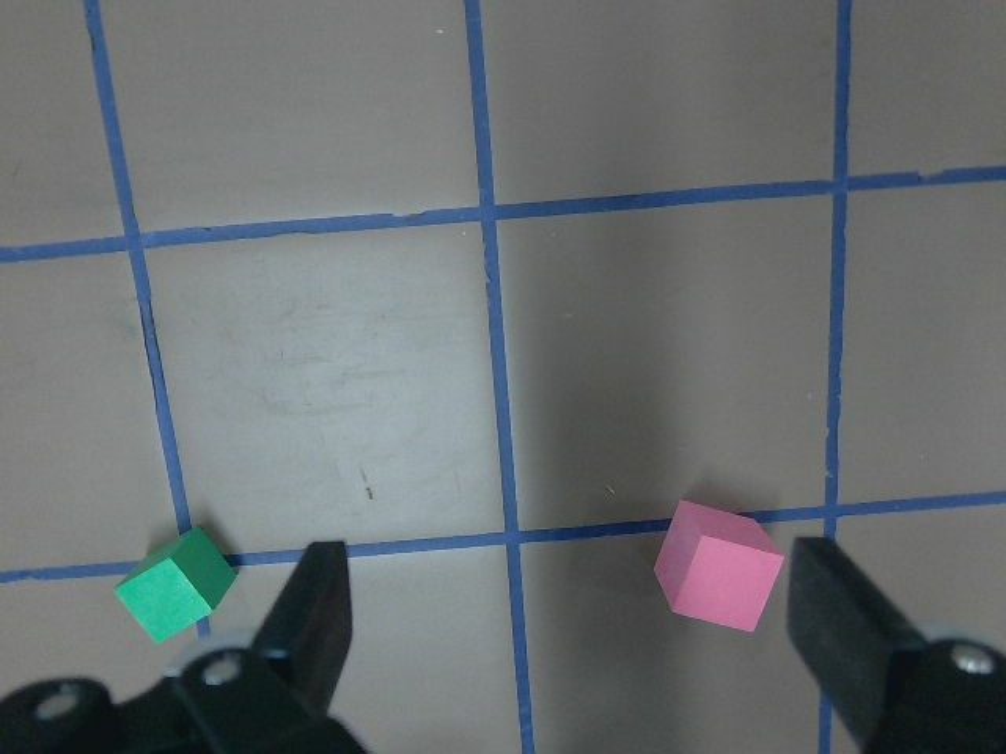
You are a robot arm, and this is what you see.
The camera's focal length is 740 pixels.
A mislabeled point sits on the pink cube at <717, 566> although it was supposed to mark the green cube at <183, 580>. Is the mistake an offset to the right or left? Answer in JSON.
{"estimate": "right"}
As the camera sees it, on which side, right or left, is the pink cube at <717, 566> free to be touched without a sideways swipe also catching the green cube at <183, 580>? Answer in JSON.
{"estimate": "right"}
